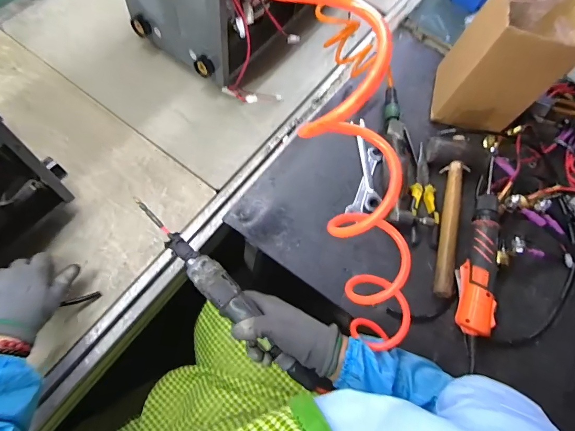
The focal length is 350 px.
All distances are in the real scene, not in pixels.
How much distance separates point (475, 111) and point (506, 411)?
54.8 cm

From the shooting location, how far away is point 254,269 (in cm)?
74.4

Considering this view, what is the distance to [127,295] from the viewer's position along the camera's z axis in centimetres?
53.1

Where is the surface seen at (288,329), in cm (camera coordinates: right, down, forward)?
(0.0, 13.7, 42.2)

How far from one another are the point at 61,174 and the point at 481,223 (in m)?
0.67

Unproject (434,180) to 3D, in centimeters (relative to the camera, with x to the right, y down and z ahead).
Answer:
(27.1, -6.5, 67.1)

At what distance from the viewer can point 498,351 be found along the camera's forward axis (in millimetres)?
548

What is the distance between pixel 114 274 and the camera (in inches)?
21.20

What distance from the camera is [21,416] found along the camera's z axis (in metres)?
0.36

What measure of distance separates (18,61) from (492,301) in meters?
0.97

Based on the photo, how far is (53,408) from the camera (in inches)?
17.92

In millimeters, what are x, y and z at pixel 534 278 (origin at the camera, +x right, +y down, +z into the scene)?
(406, 104, 606)

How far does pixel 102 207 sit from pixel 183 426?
0.40 metres

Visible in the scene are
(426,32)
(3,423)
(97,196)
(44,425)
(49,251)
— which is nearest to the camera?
(3,423)

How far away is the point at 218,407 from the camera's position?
570 mm

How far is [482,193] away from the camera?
63.7cm

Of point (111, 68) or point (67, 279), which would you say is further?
point (111, 68)

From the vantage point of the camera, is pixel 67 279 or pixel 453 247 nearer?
pixel 67 279

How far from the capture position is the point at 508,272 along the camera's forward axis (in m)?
0.60

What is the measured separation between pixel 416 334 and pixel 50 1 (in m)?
1.01

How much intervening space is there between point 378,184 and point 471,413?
0.42 meters

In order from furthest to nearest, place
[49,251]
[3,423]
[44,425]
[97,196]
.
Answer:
[97,196], [49,251], [44,425], [3,423]

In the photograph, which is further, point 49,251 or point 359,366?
point 49,251
